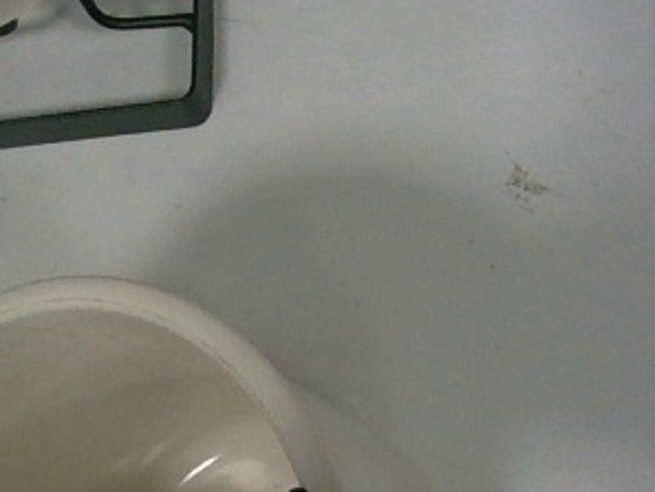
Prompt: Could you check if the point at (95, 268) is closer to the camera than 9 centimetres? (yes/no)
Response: No.

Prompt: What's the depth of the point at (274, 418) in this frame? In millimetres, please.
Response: 97 millimetres.

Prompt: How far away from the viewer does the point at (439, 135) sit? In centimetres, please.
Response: 21.6 centimetres.

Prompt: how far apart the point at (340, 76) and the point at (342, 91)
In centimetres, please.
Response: 0.4 centimetres.

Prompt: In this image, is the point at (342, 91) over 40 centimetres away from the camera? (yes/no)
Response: No.

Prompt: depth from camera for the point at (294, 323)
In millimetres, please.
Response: 207 millimetres.

